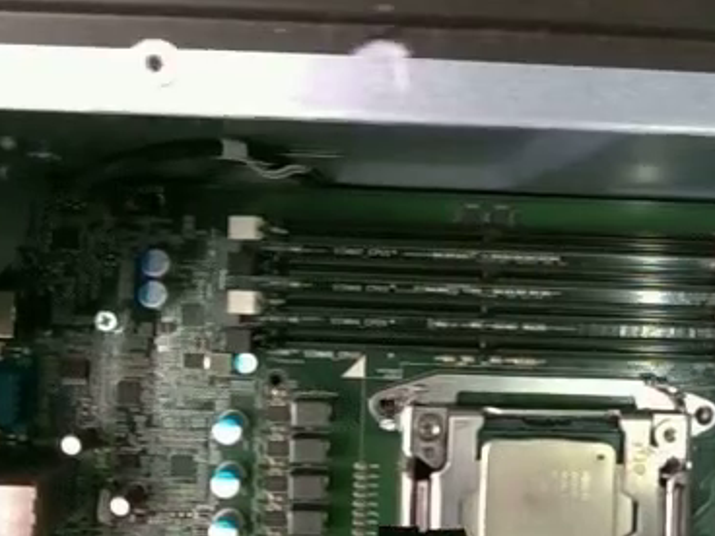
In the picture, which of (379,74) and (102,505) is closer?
(379,74)

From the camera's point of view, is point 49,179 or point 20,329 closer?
point 49,179

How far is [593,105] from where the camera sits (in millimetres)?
78

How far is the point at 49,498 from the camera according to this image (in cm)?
20.8

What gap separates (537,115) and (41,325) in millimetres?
186

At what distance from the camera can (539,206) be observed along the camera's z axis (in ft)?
0.74

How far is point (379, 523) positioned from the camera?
226 millimetres

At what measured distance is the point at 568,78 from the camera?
78mm

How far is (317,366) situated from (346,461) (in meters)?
0.03

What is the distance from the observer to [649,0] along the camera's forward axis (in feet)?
0.25

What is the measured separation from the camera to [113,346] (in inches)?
8.88

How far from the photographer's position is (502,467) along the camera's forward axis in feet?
0.72

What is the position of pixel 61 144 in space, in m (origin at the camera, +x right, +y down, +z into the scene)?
(-0.064, -0.027, 0.165)

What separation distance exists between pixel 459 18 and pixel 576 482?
0.570 feet

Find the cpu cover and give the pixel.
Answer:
[453,486]

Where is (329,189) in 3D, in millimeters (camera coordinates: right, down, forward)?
(-8, -23, 223)

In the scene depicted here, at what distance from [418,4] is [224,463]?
17.6cm

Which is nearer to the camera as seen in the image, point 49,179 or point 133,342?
point 49,179
